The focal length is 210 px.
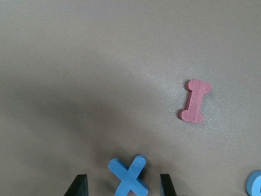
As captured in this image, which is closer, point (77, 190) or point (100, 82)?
point (77, 190)

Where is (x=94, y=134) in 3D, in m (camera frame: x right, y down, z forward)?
(-0.028, 0.029, 0.167)

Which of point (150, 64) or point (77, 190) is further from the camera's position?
point (150, 64)

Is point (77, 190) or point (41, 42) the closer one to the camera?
point (77, 190)

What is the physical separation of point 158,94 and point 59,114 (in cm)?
8.0

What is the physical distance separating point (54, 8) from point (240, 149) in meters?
0.18

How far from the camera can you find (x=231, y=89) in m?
0.16

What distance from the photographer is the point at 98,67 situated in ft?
0.55

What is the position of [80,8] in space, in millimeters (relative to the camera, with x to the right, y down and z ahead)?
(-39, -69, 167)

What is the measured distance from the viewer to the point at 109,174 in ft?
0.55

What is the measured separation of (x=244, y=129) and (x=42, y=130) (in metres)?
0.16

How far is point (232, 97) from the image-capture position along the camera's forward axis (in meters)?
0.16

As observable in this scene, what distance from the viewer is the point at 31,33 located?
16.9 cm

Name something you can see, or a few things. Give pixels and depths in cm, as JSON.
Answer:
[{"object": "blue cross", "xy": [129, 178], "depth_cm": 15.8}]

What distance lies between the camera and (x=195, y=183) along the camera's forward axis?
0.538ft

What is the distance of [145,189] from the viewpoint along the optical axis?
158 mm

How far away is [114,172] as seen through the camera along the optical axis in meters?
0.16

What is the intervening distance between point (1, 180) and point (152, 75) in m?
0.15
